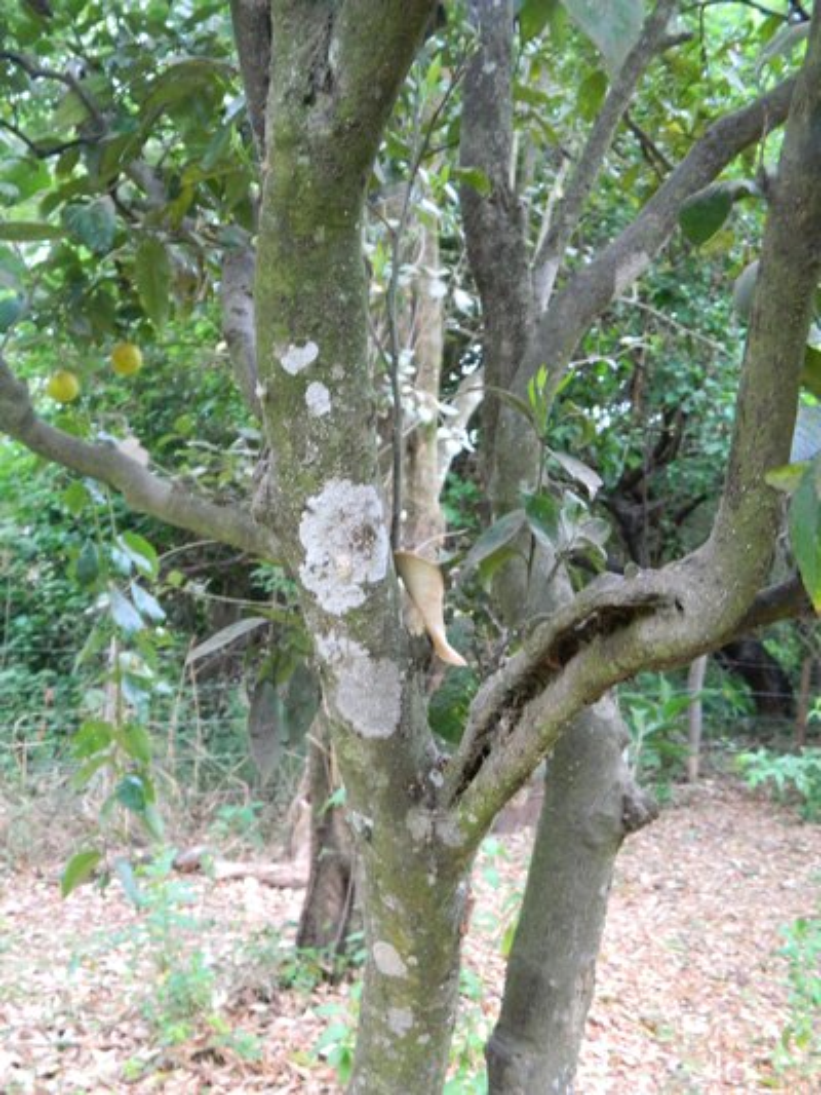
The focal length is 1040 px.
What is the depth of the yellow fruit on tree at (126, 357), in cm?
168.6
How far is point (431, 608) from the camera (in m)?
1.028
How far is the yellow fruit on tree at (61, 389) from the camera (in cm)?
156.6
